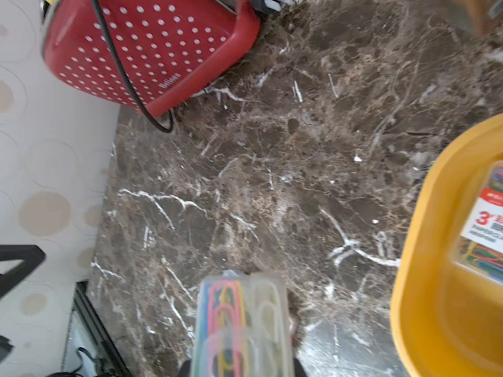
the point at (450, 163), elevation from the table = 6 centimeters.
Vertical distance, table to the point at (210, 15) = 7 centimeters.
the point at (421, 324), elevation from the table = 5 centimeters.
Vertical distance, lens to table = 27 centimeters.
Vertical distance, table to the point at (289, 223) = 0 centimeters.
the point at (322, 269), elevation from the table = 0 centimeters.
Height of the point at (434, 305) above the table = 3 centimeters.
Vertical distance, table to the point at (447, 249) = 3 centimeters.
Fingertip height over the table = 20 centimeters.
